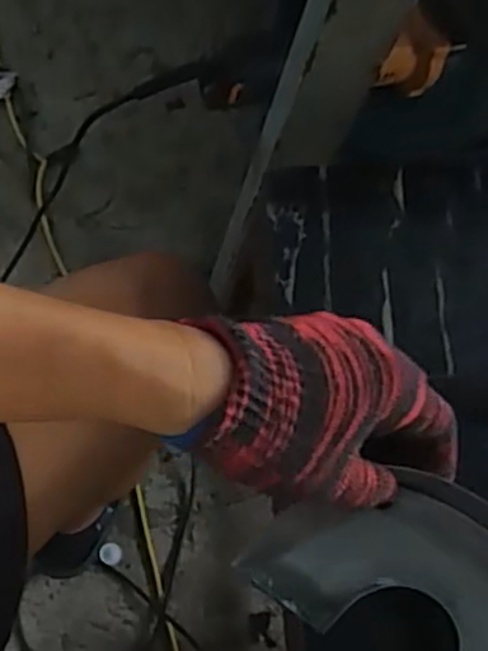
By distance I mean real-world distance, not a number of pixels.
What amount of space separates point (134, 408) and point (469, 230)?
0.252 m

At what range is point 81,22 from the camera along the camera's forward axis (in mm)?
1157

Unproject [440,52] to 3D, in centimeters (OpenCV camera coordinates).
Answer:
(16.2, -22.5, 77.9)

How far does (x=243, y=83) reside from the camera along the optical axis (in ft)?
2.445

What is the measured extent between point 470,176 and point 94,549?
63.6cm

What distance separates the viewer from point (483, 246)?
49.2cm

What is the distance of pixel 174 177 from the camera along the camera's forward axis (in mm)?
1116

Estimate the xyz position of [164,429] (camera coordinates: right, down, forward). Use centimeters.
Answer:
(-3.3, 4.3, 32.9)

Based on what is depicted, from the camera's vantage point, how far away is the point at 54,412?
33.3 centimetres

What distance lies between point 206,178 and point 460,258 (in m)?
0.665

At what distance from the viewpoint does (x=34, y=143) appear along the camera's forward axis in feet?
3.697

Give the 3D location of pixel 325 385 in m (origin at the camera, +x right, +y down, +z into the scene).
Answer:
(0.033, 0.026, 0.342)

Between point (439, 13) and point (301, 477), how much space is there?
550mm

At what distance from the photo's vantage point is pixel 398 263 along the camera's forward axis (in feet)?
1.570

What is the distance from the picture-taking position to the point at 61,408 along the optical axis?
0.331 metres

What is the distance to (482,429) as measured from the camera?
17.87 inches

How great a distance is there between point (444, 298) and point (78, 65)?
82.9cm

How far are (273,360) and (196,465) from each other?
689mm
